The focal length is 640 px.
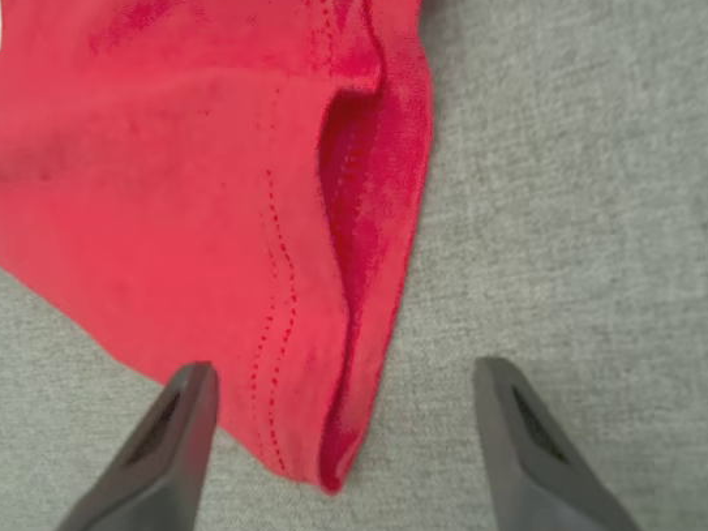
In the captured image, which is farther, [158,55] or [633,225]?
[158,55]

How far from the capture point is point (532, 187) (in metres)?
0.109

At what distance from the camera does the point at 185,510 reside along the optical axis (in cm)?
8.2

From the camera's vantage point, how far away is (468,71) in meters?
0.117

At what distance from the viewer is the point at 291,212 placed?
12.1 centimetres

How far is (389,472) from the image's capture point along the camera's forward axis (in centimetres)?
11.9

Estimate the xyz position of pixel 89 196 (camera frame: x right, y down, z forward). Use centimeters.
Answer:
(-6.6, -1.7, 15.8)

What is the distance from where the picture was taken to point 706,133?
0.096 metres

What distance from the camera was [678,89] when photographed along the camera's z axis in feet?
0.323

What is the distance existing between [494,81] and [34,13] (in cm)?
14.4

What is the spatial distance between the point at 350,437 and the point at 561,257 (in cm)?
5.0

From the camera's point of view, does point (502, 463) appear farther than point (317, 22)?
No

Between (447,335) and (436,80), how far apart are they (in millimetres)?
46

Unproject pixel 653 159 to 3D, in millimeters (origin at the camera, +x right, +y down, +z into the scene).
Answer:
(44, -15, 99)

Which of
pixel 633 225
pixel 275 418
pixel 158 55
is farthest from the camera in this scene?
pixel 158 55

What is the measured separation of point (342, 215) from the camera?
0.122 metres

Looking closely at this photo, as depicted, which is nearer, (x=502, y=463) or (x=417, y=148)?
(x=502, y=463)

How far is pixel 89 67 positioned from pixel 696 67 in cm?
13.9

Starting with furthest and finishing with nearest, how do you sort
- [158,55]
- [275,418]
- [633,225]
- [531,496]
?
[158,55]
[275,418]
[633,225]
[531,496]

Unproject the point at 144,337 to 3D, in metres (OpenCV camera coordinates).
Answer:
(-0.049, 0.017, 0.147)

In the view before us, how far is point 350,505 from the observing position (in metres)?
0.123

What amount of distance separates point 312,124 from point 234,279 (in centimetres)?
3.7

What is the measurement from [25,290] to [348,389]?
0.120 metres
